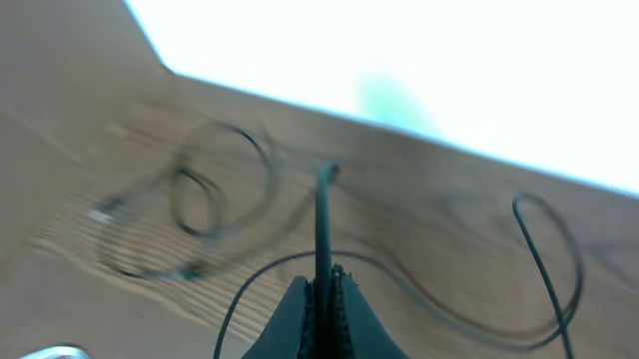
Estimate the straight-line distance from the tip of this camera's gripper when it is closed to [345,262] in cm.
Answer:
33.4

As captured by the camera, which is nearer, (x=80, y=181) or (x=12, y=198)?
(x=12, y=198)

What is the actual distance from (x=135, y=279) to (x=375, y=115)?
0.405m

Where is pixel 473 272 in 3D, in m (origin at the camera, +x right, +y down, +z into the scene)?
(0.191, 0.117, 0.406)

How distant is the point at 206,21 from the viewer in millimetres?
461

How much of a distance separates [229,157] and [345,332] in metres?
0.469

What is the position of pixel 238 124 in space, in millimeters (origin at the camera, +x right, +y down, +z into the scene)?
(-137, -92, 533)

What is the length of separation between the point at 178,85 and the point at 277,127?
0.211 metres

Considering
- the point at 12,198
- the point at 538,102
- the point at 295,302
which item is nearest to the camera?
the point at 295,302

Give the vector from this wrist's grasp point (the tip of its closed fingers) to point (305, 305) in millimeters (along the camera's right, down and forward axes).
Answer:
(-3, -5, -21)

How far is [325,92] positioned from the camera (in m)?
0.493

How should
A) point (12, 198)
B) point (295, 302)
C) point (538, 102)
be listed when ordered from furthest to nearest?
point (12, 198), point (538, 102), point (295, 302)

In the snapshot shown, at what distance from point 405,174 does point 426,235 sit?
0.096m

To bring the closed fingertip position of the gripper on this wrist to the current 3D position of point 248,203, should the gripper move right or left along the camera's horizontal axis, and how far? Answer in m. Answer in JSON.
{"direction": "left", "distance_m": 0.104}

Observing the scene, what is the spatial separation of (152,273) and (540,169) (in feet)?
1.807

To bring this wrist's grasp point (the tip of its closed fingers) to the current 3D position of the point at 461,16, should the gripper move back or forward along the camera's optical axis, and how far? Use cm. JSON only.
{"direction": "forward", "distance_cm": 22.7}

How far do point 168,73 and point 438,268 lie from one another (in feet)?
1.839

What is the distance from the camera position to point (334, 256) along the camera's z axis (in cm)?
42.5

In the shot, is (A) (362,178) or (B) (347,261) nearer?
(B) (347,261)

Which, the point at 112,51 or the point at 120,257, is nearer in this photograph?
the point at 120,257

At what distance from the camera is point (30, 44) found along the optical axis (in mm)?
384

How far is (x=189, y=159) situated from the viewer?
0.505m

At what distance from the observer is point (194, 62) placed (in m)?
0.553

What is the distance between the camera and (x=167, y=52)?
1.828 ft

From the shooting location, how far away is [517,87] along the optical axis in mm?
363

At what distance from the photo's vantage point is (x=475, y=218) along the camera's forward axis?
0.439 m

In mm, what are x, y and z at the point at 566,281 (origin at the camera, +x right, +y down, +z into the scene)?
(302, 126, 396)
